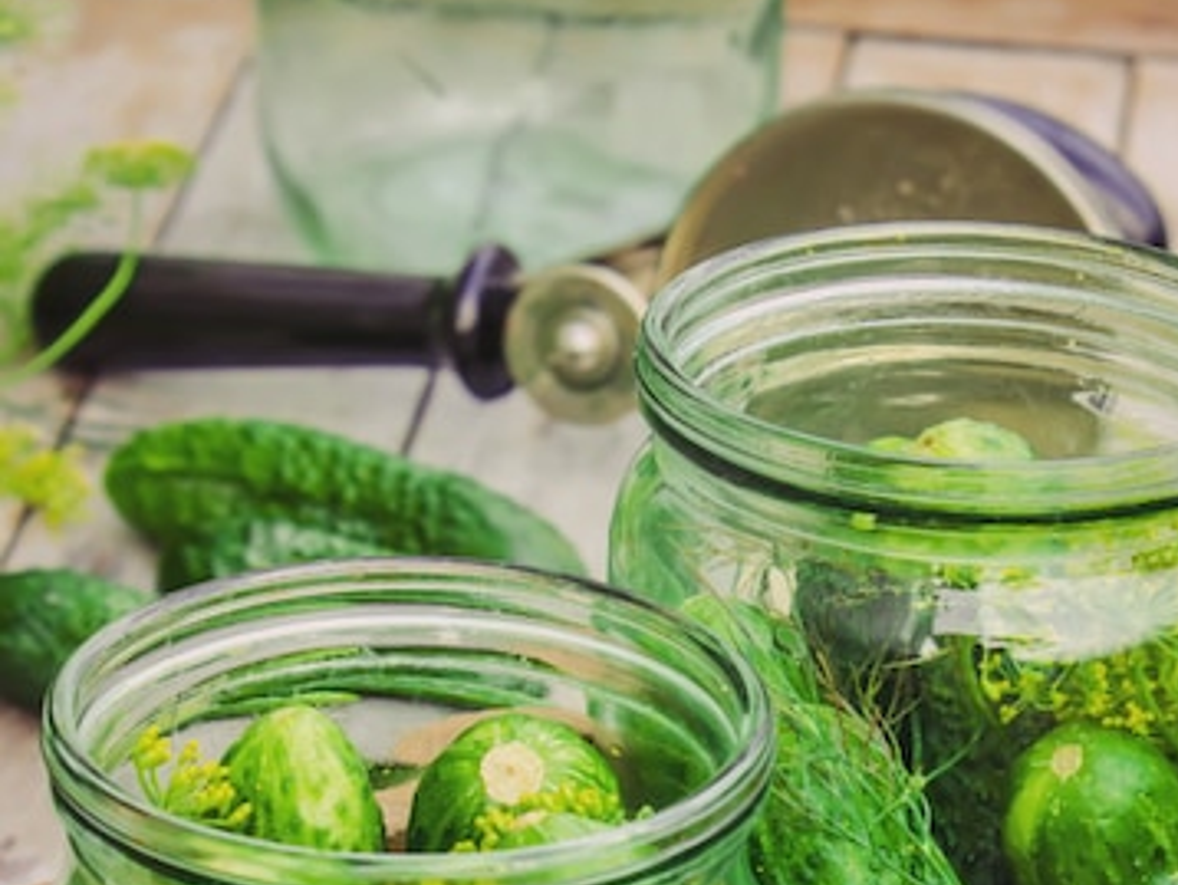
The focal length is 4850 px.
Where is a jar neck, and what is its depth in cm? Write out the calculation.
Position in the image: (386, 672)
Opposite edges: (51, 718), (768, 725)
Apparent size = sqrt((768 - 51)**2 + (725 - 718)**2) = 717 px
Actual size ~ 9.3 cm
Distance from the camera = focal length * actual size / apparent size = 4850 * 9.3 / 717 = 62.9 cm
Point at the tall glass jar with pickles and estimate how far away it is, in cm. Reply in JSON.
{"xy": [1008, 718], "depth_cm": 63.8}
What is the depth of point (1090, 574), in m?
0.631
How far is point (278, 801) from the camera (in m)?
0.599
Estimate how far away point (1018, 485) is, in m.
0.614
